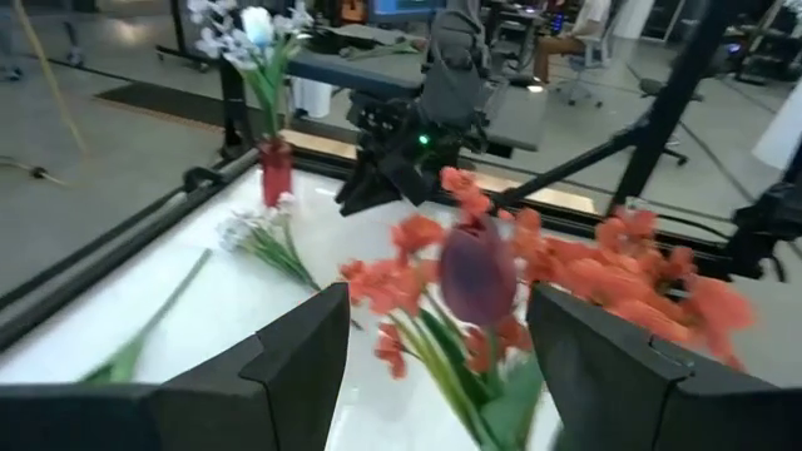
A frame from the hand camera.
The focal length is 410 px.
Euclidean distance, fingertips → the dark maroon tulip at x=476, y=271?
2.3 in
